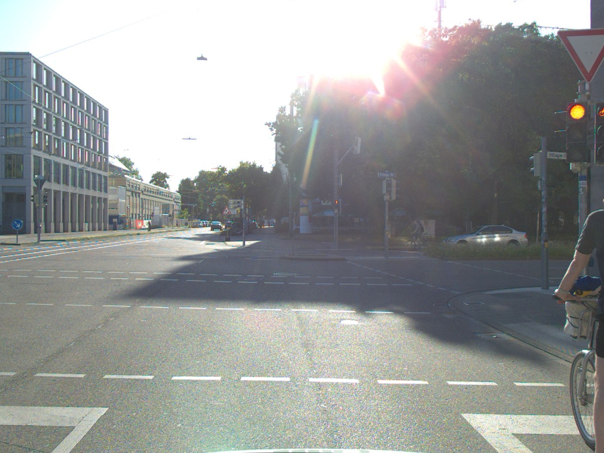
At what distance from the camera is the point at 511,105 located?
4339 cm

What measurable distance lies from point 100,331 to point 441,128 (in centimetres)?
3539

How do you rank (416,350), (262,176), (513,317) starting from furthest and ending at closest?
(262,176) > (513,317) > (416,350)

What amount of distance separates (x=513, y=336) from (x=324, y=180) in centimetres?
3742

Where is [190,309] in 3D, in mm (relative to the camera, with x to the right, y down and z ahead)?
(-2019, 1439, 11033)

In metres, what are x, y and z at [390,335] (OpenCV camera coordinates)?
(1.30, 1.53, 8.96)

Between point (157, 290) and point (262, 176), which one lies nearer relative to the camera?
point (157, 290)

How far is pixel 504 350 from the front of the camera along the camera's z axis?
7974 mm

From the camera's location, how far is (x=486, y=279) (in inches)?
699

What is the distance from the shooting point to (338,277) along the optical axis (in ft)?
58.9

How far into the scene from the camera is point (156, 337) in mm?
8252

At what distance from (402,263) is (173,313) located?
1397 cm

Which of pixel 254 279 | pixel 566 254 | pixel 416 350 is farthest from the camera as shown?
pixel 566 254

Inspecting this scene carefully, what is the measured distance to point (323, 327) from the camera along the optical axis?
9.45 meters

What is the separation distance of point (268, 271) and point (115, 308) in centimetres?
878

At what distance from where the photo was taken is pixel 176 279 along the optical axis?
16.4 meters

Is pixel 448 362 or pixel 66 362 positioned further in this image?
pixel 448 362

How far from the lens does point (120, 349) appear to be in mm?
7496

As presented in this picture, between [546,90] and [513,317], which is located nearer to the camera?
[513,317]

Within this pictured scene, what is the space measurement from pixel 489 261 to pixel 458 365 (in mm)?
17409

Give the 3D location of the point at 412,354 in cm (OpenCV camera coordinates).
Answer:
(137, 151, 760)

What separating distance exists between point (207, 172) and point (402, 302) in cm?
6786

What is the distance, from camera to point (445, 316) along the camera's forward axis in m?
10.9
